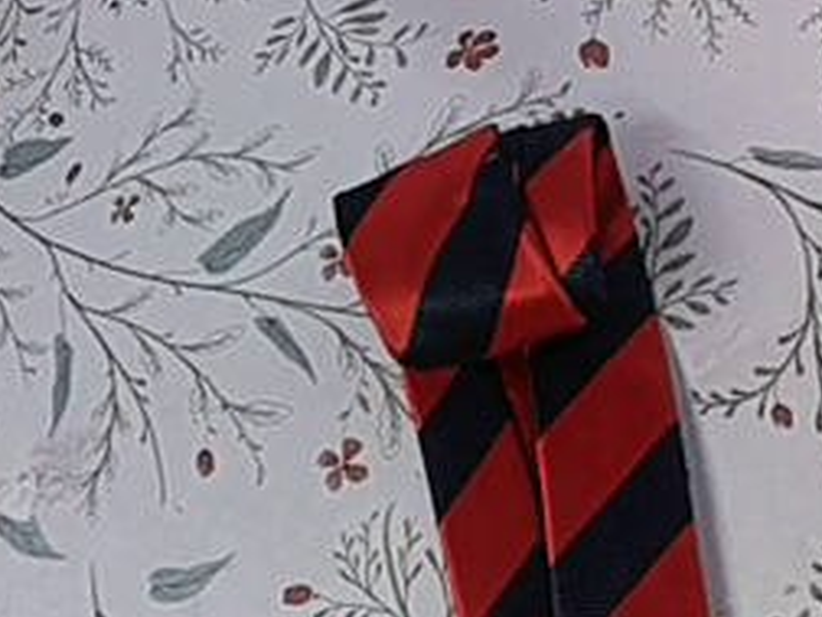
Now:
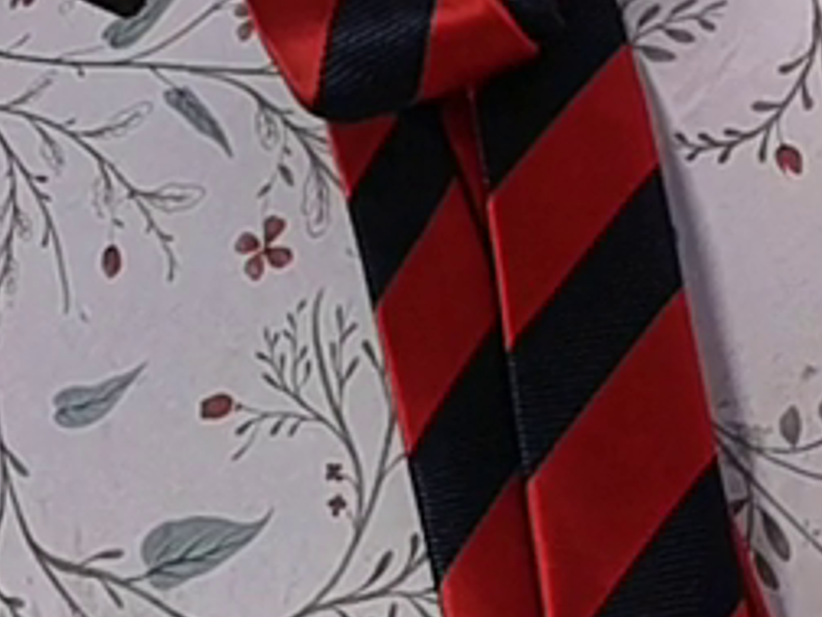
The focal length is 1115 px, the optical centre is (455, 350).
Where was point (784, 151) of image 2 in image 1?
[778, 410]
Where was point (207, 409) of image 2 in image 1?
[288, 596]
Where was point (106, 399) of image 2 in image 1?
[197, 581]
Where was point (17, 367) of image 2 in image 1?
[115, 546]
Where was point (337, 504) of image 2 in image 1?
out of view
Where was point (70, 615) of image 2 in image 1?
out of view
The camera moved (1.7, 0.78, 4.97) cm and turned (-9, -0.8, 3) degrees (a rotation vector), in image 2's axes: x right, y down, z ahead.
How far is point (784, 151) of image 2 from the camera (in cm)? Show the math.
Same point in image 1: (778, 410)
Lens distortion: too large to triangulate
Estimated depth ≈ 20.6 cm
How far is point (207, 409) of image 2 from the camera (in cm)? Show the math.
Same point in image 1: (288, 596)
Lens distortion: small
Corrected for the turn = (288, 596) rotated by (9, 0.8, -3) degrees = (316, 425)
Parallax in x = 316 - 207 = 109 px
Pixels from centre = 316 - 455 = -139 px
Depth = (focal length * move right - pixels from centre * move ahead) / parallax = (1115 * 1.7 - (-139) * 4.97) / 109 = (1895.5 - (-690.83)) / 109 = 2586.33 / 109 = 23.7 cm
